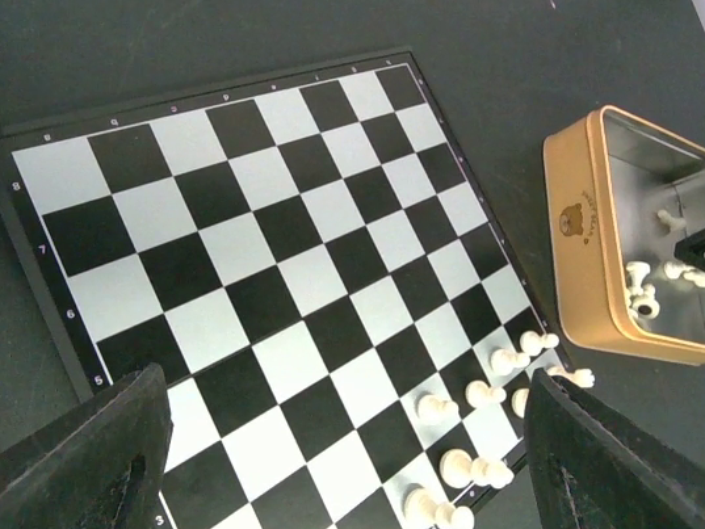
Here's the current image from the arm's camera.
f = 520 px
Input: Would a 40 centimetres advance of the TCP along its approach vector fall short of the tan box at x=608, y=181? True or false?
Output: false
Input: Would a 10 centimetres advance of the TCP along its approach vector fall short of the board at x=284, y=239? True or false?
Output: true
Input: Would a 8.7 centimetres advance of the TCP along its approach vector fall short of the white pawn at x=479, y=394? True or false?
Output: true
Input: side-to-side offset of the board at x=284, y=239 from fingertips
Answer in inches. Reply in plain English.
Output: Measured left/right from the fingertips, the board at x=284, y=239 sits 1.5 inches left.
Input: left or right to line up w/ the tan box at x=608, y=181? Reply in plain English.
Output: In the photo, the tan box at x=608, y=181 is found to the right of the gripper.
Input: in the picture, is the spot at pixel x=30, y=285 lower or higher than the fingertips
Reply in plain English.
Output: The spot at pixel x=30, y=285 is higher in the picture.
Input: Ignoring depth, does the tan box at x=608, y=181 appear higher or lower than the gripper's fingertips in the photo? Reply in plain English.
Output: In the photo, the tan box at x=608, y=181 appears higher than the gripper's fingertips.
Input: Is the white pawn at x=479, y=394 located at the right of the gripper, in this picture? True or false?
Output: true
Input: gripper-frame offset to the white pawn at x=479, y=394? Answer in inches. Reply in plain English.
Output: The hand-frame displacement from the fingertips to the white pawn at x=479, y=394 is 3.0 inches right, 5.9 inches down and 6.2 inches forward.
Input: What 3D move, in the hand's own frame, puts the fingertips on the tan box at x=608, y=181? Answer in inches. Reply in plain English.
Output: In the end effector's own frame, reaching the tan box at x=608, y=181 takes a move of 7.3 inches right, 2.4 inches down and 11.0 inches forward.
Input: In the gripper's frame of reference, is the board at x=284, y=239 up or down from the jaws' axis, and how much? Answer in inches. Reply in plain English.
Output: The up/down move of the end effector in its own frame that lines it up with the board at x=284, y=239 is 2.3 inches down.
